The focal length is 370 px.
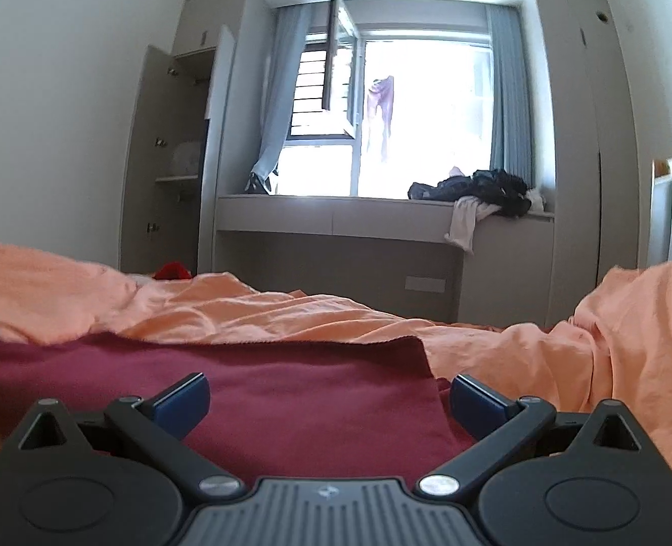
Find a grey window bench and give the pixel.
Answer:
(325, 214)

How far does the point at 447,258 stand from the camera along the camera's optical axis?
2.199m

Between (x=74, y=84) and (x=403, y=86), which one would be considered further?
(x=403, y=86)

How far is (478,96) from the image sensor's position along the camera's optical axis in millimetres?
2409

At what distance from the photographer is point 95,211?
1.715 m

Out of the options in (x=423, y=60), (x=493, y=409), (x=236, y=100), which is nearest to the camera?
(x=493, y=409)

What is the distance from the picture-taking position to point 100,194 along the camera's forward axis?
173.0 cm

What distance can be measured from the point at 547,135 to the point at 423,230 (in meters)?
0.887

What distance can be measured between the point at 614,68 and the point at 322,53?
80.03 inches

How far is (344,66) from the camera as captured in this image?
2347 mm

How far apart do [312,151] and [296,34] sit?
888 millimetres

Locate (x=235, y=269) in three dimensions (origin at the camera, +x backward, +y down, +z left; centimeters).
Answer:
(-221.3, -2.5, 60.2)

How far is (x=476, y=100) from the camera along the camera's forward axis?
241.2 cm

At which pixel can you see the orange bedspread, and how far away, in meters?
(629, 340), 0.403 meters

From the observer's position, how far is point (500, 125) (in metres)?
2.047

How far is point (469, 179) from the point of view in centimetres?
175.0

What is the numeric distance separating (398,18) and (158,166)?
192.3 centimetres

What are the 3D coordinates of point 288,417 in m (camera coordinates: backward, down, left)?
(-0.234, 0.095, 0.031)

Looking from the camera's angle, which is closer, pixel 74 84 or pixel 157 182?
pixel 74 84

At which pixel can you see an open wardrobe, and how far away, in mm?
[173, 152], 2222 mm
